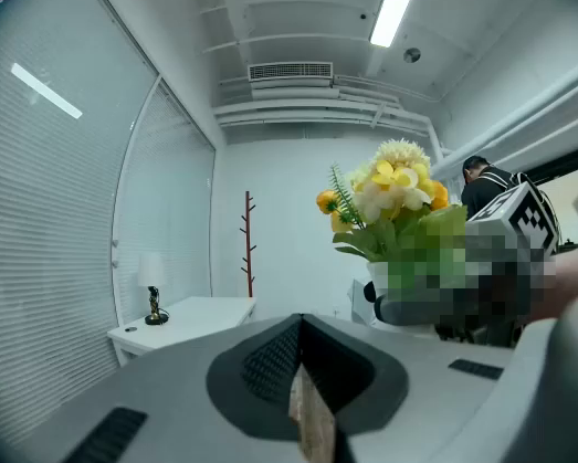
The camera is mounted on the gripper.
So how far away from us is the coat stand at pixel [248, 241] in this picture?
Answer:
Looks like 159.7 cm.
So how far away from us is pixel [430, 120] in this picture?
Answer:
Looks like 160.8 cm.
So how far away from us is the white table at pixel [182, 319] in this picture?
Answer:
Looks like 80.8 cm.
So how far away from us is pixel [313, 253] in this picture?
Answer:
Looks like 196.5 cm.
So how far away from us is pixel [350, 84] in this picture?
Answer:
Looks like 167.4 cm.
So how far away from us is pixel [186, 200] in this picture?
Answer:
Looks like 135.8 cm.
